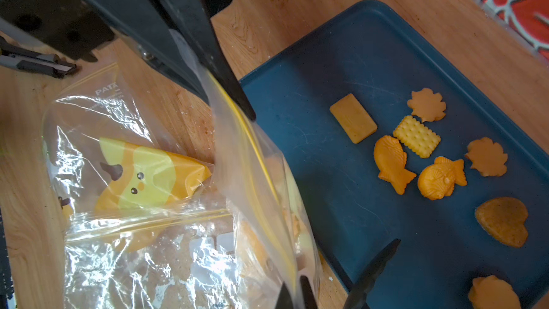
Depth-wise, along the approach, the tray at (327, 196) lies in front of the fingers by 15 centimeters.
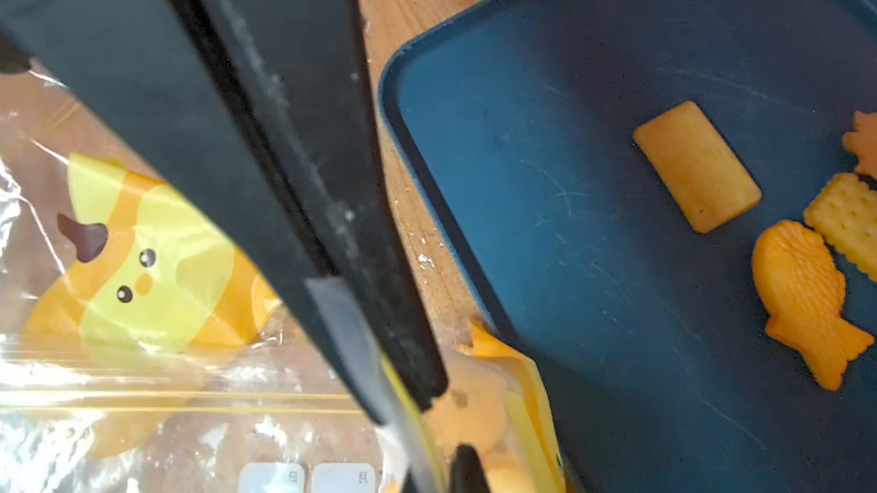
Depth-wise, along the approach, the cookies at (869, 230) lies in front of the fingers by 15 centimeters.
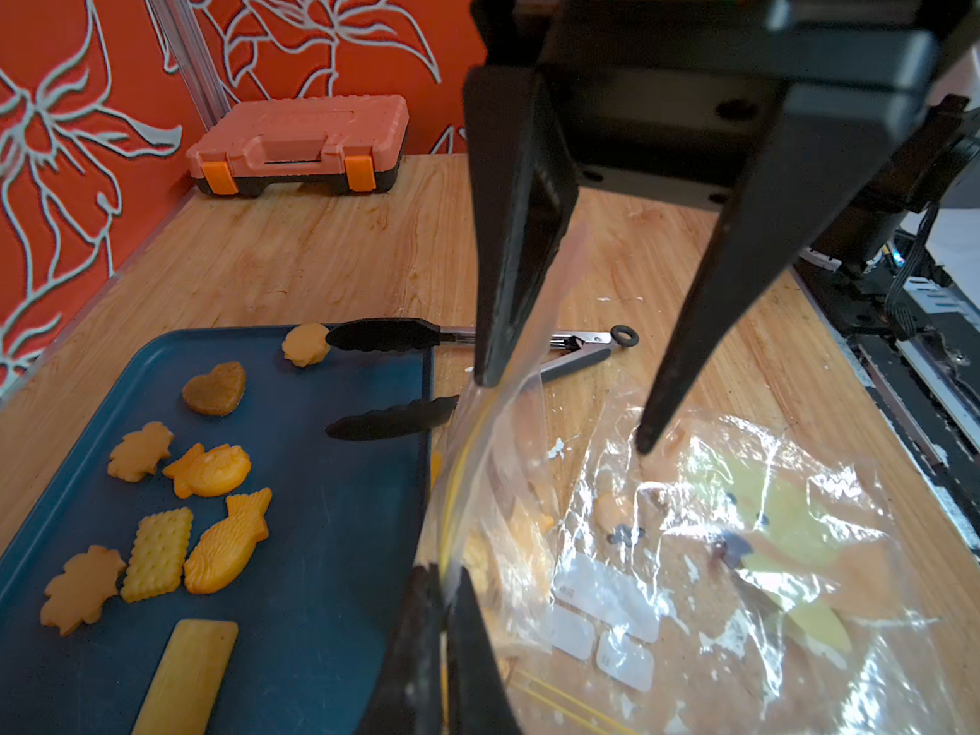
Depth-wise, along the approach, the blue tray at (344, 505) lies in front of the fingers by 15 centimeters.
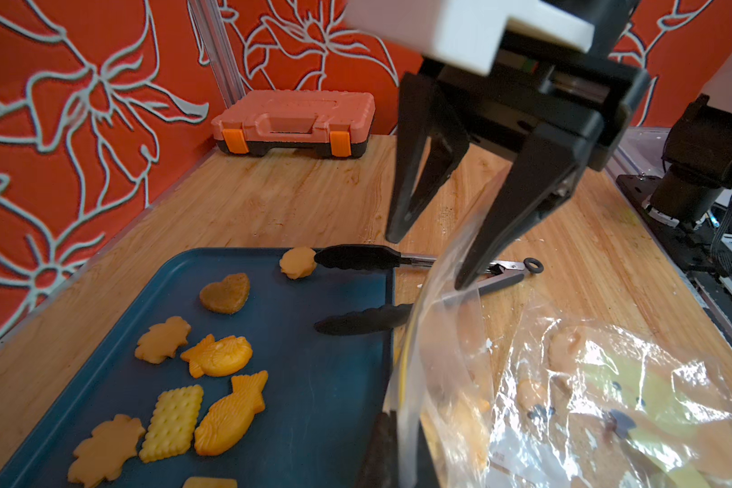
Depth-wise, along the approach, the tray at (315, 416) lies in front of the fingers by 10 centimeters.
